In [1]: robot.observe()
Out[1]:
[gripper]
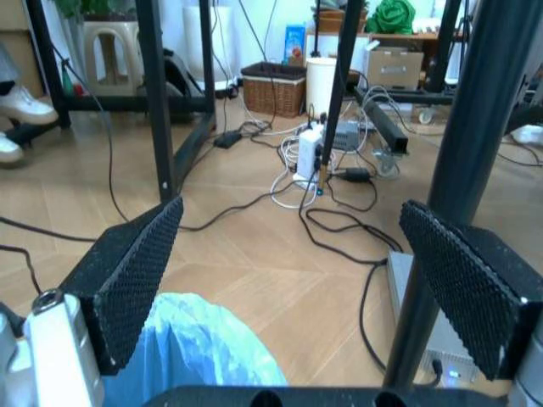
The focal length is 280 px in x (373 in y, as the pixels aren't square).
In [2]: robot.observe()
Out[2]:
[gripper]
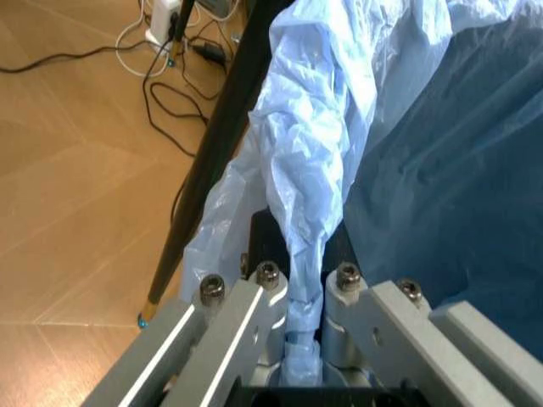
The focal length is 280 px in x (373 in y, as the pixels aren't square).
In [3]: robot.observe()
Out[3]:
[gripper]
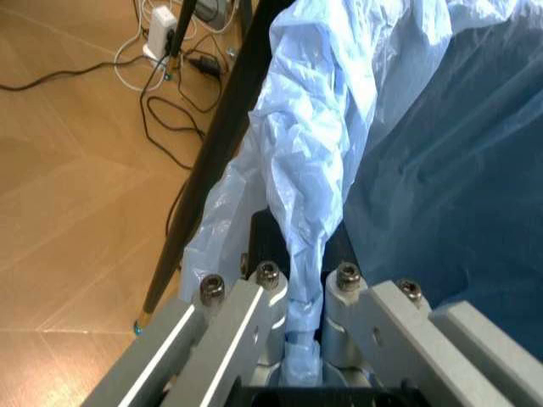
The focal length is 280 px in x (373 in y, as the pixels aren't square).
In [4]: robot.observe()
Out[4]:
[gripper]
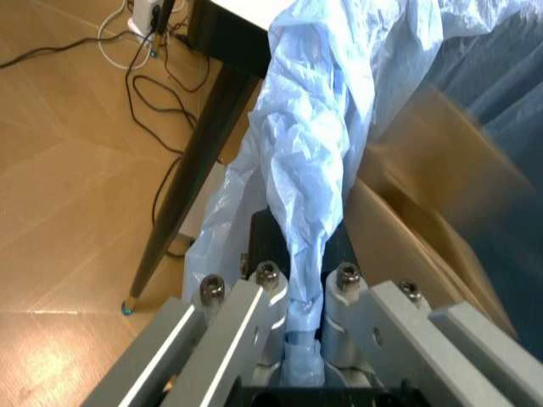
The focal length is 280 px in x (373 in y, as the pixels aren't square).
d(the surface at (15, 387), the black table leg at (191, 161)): 60.2cm
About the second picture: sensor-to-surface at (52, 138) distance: 75.3cm
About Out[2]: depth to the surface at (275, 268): 8.9cm
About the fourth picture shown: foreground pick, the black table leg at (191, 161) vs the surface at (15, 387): The black table leg at (191, 161)
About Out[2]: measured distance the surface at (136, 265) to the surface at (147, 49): 67.4cm
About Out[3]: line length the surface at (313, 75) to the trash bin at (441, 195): 13.6cm
